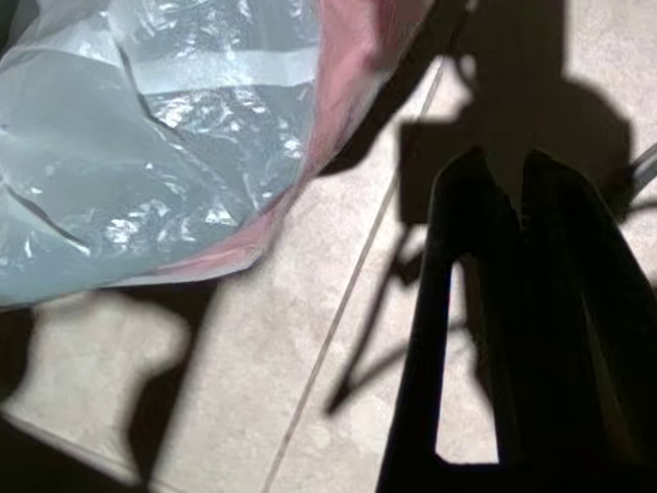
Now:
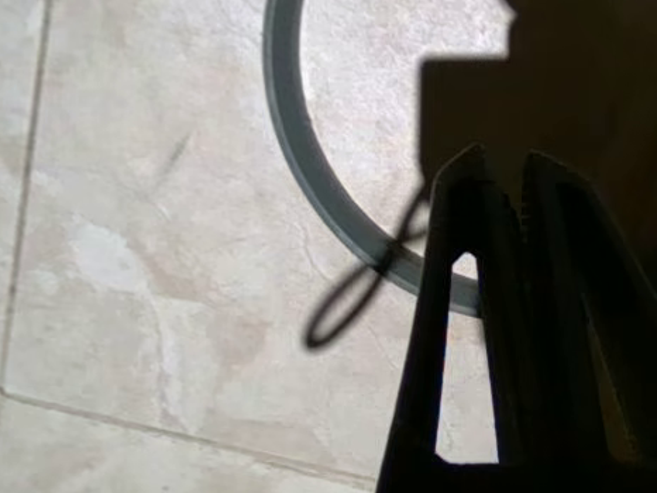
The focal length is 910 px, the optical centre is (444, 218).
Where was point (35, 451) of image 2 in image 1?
out of view
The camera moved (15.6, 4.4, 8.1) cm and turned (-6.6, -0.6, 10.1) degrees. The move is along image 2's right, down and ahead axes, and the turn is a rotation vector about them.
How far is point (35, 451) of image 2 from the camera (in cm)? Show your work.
Match in image 1: out of view, so can't triangulate
Estimated depth ≈ 49.0 cm
